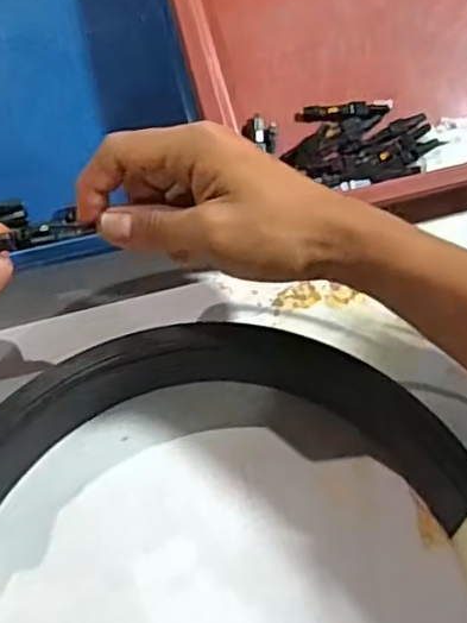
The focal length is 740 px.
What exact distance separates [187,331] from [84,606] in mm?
127

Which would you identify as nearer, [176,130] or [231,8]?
[176,130]

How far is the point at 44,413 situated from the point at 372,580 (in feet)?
0.549

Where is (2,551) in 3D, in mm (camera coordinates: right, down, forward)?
(-106, 107, 363)

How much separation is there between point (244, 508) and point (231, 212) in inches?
5.71

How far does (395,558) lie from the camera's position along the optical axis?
1.176 feet

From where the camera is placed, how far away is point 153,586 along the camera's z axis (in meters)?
0.351

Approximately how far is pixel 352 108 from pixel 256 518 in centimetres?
25.7

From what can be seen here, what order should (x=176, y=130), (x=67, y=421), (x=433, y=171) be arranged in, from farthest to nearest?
(x=433, y=171) > (x=67, y=421) > (x=176, y=130)

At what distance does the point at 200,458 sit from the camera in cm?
38.4

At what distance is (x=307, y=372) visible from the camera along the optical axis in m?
0.375

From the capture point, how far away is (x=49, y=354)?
1.393ft

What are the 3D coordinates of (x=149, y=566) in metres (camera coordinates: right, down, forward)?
(-0.038, 0.111, 0.355)

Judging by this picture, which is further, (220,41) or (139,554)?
(220,41)

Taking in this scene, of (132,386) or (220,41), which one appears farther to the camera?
(220,41)

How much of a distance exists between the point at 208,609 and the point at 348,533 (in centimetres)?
7.2

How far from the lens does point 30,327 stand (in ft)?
1.388

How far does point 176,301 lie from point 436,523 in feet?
0.620

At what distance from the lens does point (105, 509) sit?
372mm

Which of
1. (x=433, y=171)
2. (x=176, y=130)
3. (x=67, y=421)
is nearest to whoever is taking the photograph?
(x=176, y=130)

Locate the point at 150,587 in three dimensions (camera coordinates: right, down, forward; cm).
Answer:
(-3.7, 11.9, 35.0)

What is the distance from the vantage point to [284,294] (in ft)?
1.414

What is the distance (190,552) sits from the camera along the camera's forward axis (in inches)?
14.16
